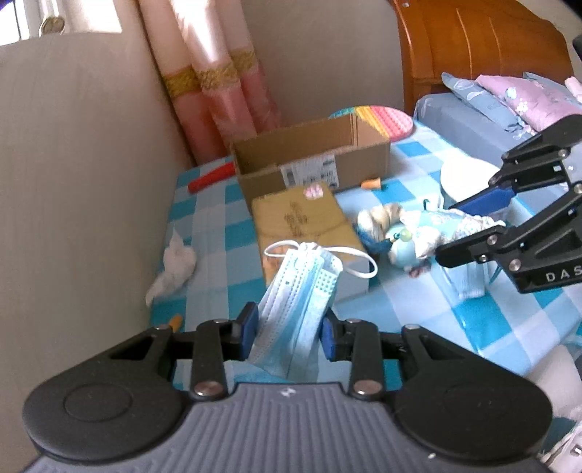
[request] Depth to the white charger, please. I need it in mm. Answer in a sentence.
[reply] This photo doesn't show any white charger.
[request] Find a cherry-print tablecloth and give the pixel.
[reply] I can't answer that: there isn't a cherry-print tablecloth in the photo.
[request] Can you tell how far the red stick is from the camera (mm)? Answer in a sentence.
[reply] It's roughly 491 mm from the lens.
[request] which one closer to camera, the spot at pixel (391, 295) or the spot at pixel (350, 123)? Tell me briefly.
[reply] The spot at pixel (391, 295).
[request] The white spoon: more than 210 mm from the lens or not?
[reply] This photo doesn't show any white spoon.
